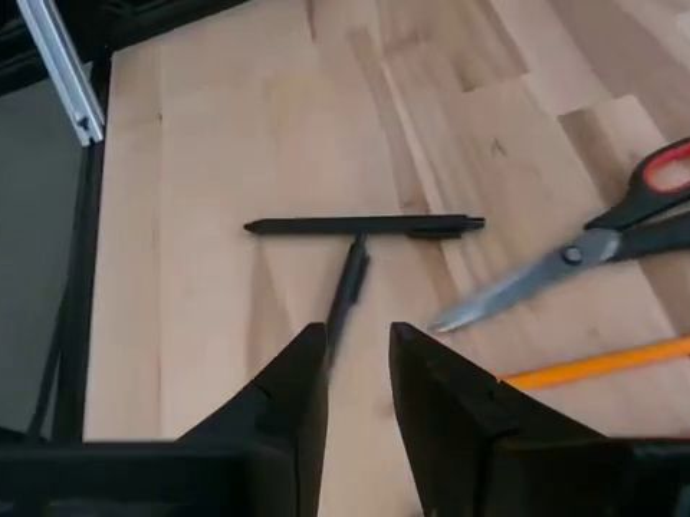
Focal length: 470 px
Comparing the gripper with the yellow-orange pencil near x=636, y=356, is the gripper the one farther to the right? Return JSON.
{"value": false}
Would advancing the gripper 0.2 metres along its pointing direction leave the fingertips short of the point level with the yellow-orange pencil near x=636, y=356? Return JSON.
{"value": false}
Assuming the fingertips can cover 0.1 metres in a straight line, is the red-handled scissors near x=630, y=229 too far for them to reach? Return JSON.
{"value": true}
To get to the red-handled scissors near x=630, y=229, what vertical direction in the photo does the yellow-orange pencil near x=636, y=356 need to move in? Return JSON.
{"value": "up"}
